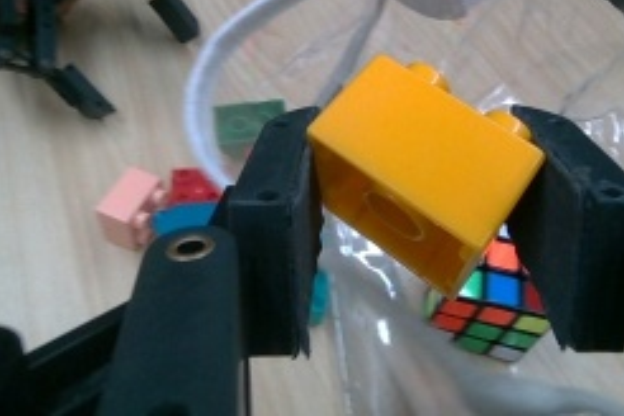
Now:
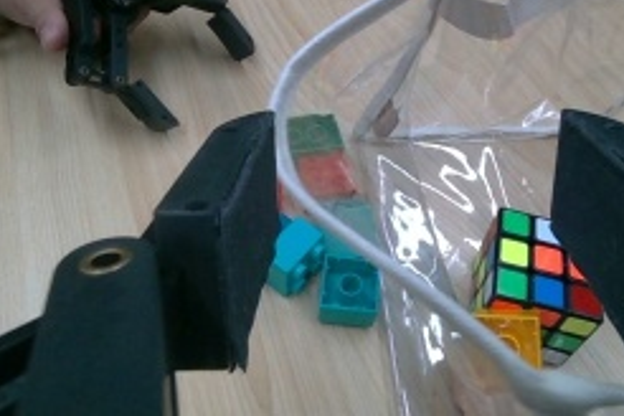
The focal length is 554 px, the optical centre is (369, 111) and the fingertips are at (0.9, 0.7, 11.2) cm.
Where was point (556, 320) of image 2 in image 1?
[510, 319]
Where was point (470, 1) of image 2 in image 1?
out of view
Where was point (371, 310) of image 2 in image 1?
[320, 309]
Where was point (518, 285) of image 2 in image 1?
[473, 283]
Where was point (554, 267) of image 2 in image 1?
[509, 264]
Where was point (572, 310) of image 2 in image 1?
[524, 308]
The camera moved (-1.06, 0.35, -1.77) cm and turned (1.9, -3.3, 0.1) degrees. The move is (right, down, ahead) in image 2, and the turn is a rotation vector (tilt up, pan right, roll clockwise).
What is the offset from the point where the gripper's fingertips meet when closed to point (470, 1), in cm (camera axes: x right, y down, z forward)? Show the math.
Same point in image 1: out of view, so can't triangulate
Estimated depth ≈ 25.8 cm
Right of the camera = (x − centre x) × depth / focal length = (470 − 369) × 25.8 / 554 = 4.7 cm
Down from the camera = (y − centre y) × depth / focal length = (1 − 111) × 25.8 / 554 = -5.1 cm
From the fingertips = (right, down, depth) − fingertips = (4.7, -5.1, 25.8) − (0.9, 0.7, 11.2) = (3.8, -5.8, 14.6) cm
If I closed now, would that point be between the fingertips? no
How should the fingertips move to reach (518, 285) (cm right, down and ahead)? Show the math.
Same point in image 1: (473, 283)
Lens distortion: small
With the camera's turn undone = (473, 283) rotated by (-1.9, 3.3, -0.1) degrees = (508, 305)
Parallax in y = 305 − 285 = 20 px
Pixels from centre = 305 − 111 = 194 px
Depth = (focal length × move down − pixels from centre × move ahead) / parallax = (554 × 0.35 − 194 × (-1.77)) / 20 = (193.9 − (-343.38)) / 20 = 537.28 / 20 = 26.9 cm
Right of the camera = (x − centre x) × depth / focal length = (518 − 369) × 26.9 / 554 = 7.2 cm
Down from the camera = (y − centre y) × depth / focal length = (285 − 111) × 26.9 / 554 = 8.4 cm
From the fingertips = (right, down, depth) − fingertips = (7.2, 8.4, 26.9) − (0.9, 0.7, 11.2) = (6.3, 7.7, 15.7) cm
If I closed now, would that point be between the fingertips? no
